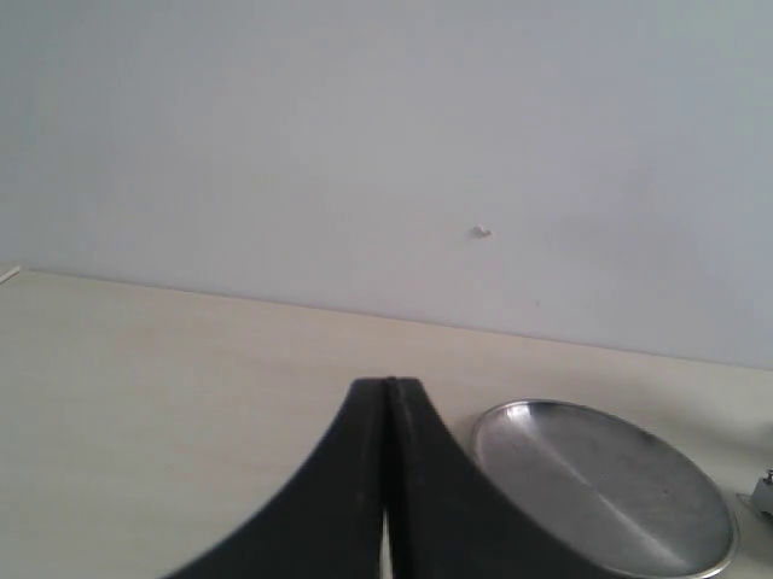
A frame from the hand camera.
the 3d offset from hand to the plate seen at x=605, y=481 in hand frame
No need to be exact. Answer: right 17 centimeters, down 26 centimeters, forward 28 centimeters
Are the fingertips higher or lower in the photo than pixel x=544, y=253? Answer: lower
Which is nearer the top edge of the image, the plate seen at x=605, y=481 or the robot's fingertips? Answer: the robot's fingertips
